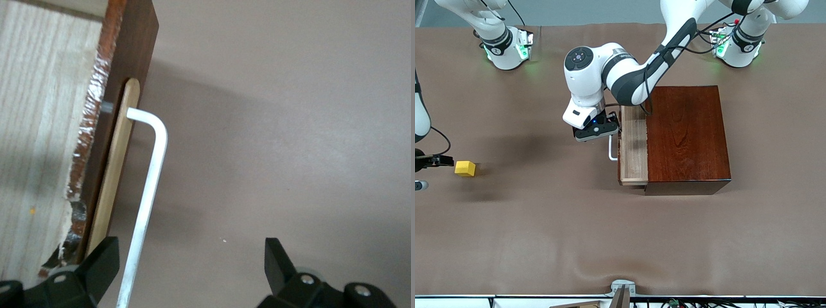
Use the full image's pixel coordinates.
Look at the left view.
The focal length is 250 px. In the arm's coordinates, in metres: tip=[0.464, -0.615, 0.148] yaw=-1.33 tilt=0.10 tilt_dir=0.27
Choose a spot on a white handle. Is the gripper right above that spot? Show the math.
White handle: pixel (145, 192)
Going straight down, the gripper lands at: (200, 205)
Offset right in the picture: about -0.025 m
Offset up in the picture: about 0.041 m
Picture right, in the arm's axes = (cos(yaw), sin(yaw)) = (cos(-1.33), sin(-1.33)) = (0.238, -0.971)
Picture up, in the arm's axes = (-sin(yaw), cos(yaw)) = (0.971, 0.238)
Move = offset right * picture right + offset up * picture up = -0.025 * (0.238, -0.971) + 0.041 * (0.971, 0.238) = (0.034, 0.034) m
Target = tip + move = (0.464, -0.615) + (0.034, 0.034) = (0.498, -0.581) m
Distance to move = sqrt(0.034^2 + 0.034^2) = 0.048 m
Lined up (within 0.02 m)? 0.048 >= 0.02, so no
